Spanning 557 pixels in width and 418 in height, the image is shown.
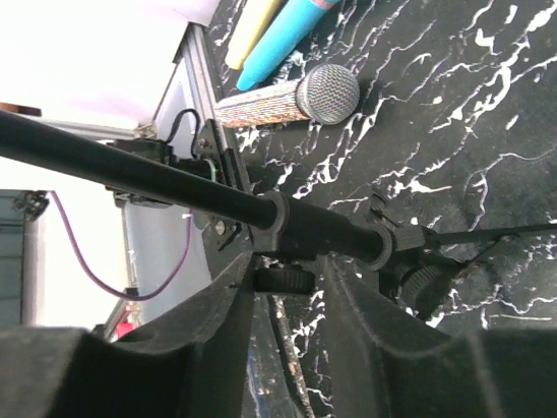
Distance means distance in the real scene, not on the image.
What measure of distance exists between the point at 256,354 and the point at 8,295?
3.174 meters

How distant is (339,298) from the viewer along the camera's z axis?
0.326ft

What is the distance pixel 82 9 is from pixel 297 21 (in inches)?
16.83

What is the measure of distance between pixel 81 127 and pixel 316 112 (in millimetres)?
651

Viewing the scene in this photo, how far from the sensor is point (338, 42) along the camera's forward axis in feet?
1.251

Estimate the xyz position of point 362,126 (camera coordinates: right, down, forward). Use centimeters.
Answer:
(7.4, -7.3, 35.0)

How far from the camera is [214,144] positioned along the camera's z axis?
0.591 metres

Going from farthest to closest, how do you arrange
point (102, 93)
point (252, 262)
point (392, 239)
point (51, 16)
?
1. point (102, 93)
2. point (51, 16)
3. point (392, 239)
4. point (252, 262)

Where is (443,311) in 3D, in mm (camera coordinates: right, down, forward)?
(116, 72, 275)

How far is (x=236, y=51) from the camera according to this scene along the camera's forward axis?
50.7 centimetres

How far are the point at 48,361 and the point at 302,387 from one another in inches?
16.39

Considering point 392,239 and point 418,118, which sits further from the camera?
point 418,118

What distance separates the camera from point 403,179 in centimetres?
31.0

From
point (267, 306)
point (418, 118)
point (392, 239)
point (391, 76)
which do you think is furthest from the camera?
point (267, 306)

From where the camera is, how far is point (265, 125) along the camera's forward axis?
1.598 ft

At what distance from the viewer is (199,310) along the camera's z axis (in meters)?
0.090

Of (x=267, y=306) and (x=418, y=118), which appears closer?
(x=418, y=118)

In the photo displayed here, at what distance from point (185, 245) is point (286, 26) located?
0.391 metres

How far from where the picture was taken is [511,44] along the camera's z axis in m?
0.243

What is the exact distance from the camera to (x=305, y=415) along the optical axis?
1.335 feet

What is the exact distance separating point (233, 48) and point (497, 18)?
0.338 meters

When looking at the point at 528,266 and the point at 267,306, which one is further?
the point at 267,306

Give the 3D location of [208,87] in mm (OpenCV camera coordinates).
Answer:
(-111, -194, 642)
